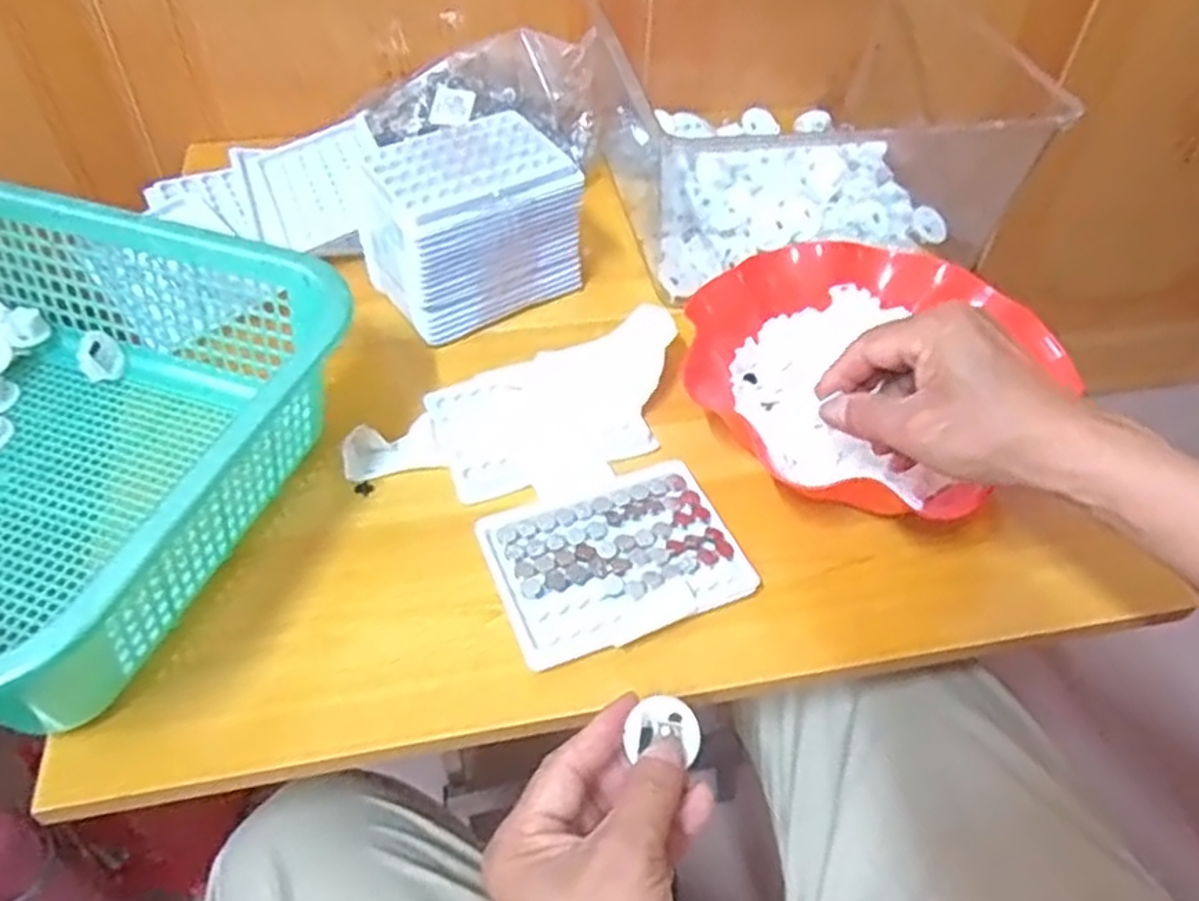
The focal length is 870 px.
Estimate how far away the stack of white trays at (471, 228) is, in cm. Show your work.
Edges: (471, 121), (471, 333)
Physical size: about 14.9 cm
Apparent size = 333 - 121 = 212 px
Depth = focal length * physical size / apparent size = 870 * 14.9 / 212 = 61.1 cm
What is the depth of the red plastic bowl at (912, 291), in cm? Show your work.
Edges: (683, 381), (1082, 381)
Physical size: about 25.5 cm
Apparent size = 1082 - 683 = 399 px
Depth = focal length * physical size / apparent size = 870 * 25.5 / 399 = 55.6 cm
